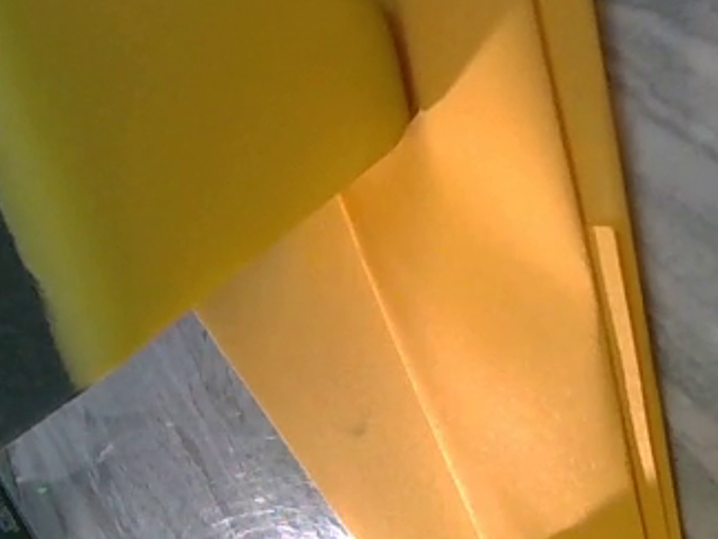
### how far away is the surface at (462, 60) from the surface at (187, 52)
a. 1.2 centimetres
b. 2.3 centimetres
b.

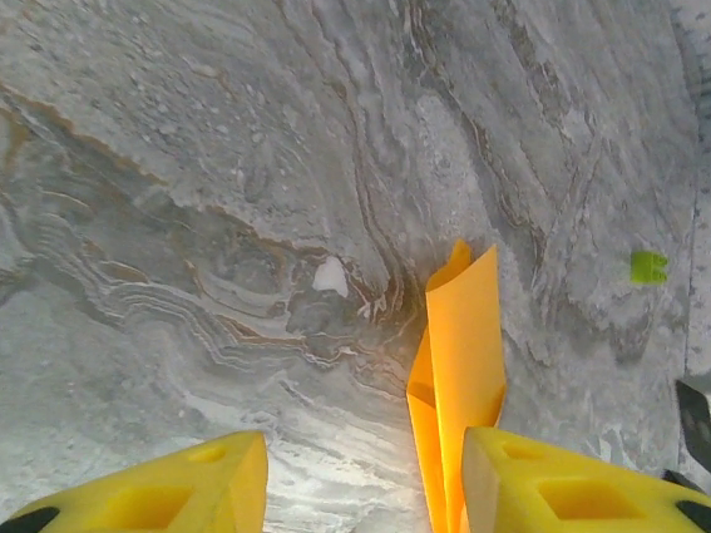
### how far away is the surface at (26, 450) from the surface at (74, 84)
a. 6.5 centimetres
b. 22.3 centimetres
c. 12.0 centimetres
c.

